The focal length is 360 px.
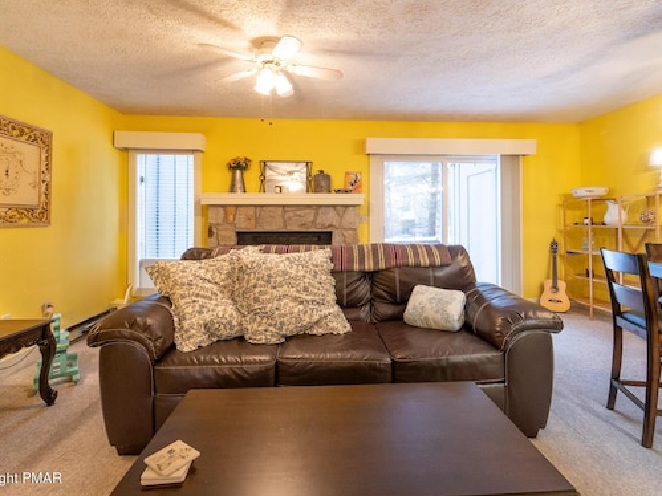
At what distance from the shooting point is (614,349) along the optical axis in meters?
1.98

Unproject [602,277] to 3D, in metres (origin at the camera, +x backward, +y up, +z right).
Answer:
(-4.03, -0.34, 3.10)

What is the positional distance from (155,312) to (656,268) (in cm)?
259

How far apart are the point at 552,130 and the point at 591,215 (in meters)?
1.19

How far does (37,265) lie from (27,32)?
5.62 feet

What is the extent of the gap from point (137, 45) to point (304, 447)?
9.60 ft

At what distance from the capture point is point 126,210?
4.26m

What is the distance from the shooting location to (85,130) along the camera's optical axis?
11.6 feet

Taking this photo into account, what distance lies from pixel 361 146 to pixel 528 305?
310 centimetres

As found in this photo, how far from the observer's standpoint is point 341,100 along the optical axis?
370 cm

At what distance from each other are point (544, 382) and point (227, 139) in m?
3.96

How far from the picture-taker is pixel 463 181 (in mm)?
4845

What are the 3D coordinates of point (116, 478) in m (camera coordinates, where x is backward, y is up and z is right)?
(-1.52, -0.97, -0.91)

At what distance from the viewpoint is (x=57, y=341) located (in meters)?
2.39

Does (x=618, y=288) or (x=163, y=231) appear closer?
(x=618, y=288)

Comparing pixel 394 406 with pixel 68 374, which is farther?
pixel 68 374

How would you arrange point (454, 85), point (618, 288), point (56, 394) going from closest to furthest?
point (618, 288) → point (56, 394) → point (454, 85)

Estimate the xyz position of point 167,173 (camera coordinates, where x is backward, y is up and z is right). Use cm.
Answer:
(-430, 90, -196)

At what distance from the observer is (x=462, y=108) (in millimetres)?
3966

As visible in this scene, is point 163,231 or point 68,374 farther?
point 163,231

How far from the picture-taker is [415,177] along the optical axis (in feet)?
14.8

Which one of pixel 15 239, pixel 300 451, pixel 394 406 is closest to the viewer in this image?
pixel 300 451

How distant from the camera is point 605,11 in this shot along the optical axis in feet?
7.12
